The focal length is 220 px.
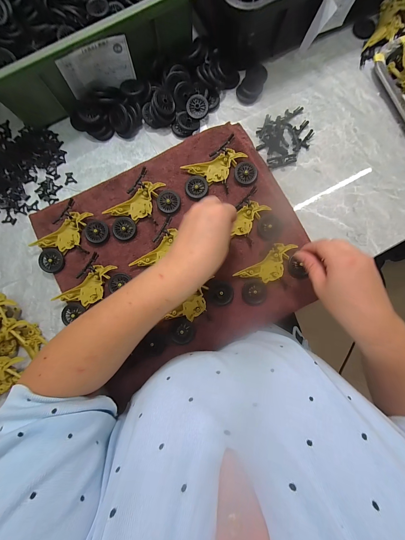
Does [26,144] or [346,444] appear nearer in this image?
[346,444]

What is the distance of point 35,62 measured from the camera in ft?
0.944

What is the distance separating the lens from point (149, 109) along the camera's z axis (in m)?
0.365

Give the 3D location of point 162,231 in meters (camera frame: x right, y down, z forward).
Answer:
(-0.063, -0.060, 0.342)

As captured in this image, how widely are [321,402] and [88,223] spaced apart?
386 millimetres

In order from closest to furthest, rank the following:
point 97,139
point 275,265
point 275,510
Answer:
point 275,510, point 275,265, point 97,139

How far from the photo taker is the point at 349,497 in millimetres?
150

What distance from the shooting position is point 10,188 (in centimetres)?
36.8

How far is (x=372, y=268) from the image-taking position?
0.772 ft

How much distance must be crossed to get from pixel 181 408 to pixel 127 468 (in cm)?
6.2

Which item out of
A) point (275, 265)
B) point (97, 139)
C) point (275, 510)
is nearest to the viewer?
point (275, 510)

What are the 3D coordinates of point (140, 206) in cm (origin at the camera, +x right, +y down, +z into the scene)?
(-10.1, -10.4, 35.4)

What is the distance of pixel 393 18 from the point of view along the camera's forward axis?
0.385 m

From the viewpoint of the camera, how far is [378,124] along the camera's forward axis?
382mm

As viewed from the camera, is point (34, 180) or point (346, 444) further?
point (34, 180)

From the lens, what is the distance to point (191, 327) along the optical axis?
336 millimetres

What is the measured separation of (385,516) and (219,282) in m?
0.259

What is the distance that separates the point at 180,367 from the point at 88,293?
0.185 meters

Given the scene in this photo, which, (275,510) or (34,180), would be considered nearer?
(275,510)

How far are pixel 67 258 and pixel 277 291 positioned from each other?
1.112 feet

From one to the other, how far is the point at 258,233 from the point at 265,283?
81 mm

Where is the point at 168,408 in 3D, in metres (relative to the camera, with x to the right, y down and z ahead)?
(-0.035, 0.143, 0.225)

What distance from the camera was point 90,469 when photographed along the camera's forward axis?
19.6cm
